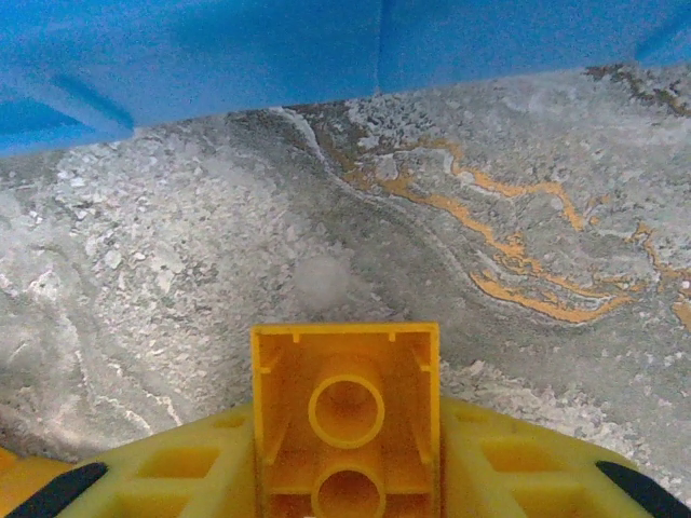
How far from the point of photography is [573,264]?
0.091 meters

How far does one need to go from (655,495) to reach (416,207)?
0.203ft

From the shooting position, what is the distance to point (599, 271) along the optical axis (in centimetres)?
9.1

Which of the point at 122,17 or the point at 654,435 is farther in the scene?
the point at 654,435

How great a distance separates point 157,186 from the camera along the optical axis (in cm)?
9.4

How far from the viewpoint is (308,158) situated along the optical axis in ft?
0.303

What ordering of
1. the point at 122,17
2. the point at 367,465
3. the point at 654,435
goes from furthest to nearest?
the point at 654,435 > the point at 367,465 > the point at 122,17

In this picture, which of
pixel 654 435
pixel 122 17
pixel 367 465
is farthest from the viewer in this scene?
pixel 654 435

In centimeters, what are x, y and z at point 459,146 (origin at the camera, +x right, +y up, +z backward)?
(2.4, 2.5, -9.1)

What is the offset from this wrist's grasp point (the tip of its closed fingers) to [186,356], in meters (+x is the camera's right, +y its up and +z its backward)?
(-0.038, 0.013, -0.003)

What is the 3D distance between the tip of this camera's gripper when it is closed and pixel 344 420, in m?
0.017

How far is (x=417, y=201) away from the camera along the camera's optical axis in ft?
0.302

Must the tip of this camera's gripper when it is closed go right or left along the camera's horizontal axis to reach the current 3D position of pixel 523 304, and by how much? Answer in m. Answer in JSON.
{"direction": "right", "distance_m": 0.038}

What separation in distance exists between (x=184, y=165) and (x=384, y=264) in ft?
0.163

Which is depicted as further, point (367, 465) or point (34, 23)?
point (367, 465)

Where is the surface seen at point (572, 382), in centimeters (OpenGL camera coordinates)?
(5.0, -2.7, -9.3)

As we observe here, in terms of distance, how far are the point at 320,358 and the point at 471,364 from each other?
3.5 centimetres

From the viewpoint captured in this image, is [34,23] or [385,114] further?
[385,114]

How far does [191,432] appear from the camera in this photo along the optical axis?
7.4 cm

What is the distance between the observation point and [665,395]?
92mm

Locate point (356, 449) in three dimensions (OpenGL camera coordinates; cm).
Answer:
(0.2, -3.4, -7.6)

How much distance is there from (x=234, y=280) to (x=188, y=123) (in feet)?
0.119

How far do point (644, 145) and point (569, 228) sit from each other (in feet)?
0.077

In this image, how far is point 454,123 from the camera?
91 mm

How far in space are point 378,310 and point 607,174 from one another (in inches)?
2.26

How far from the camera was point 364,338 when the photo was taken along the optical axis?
0.083 m
